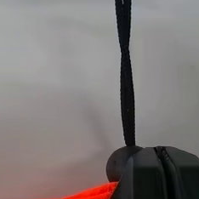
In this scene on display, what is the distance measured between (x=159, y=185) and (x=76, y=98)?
0.069 meters

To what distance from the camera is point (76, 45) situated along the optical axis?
0.149 metres

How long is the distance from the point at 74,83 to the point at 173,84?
41mm

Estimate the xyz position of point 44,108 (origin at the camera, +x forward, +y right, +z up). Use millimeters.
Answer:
(128, -20, -4)

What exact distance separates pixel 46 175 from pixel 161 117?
5.0cm

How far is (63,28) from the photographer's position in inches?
6.07

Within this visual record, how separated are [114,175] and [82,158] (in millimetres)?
15

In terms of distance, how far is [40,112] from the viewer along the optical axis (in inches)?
4.96

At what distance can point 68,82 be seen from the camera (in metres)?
0.137

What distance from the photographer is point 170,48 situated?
6.05 inches

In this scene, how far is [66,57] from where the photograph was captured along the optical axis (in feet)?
0.474

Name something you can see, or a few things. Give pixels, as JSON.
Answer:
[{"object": "black cord", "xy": [127, 57]}]

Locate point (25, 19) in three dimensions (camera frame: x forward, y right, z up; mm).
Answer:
(155, -32, 35)

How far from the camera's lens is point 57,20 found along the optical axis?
0.156 m

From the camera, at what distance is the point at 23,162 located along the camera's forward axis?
0.363 ft
